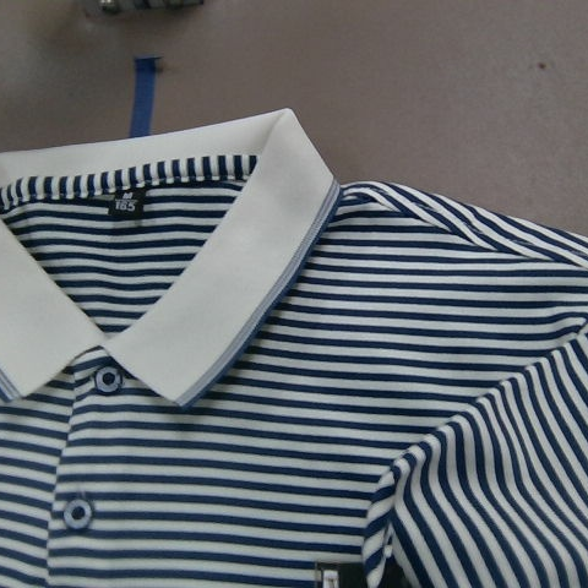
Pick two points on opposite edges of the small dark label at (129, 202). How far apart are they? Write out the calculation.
Actual span ≈ 1.4 cm
Endpoints: (110, 202), (142, 202)
Apparent span = 142 − 110 = 32 px
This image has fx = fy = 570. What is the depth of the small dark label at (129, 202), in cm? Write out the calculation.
Depth = focal length × actual span ÷ apparent span = 570 × 1.4 ÷ 32 = 24.9 cm
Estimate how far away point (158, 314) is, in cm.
22.9
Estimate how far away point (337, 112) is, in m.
0.257
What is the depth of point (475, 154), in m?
0.243
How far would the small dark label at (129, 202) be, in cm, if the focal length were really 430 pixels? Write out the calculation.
Depth = focal length × actual span ÷ apparent span = 430 × 1.4 ÷ 32 = 18.8 cm
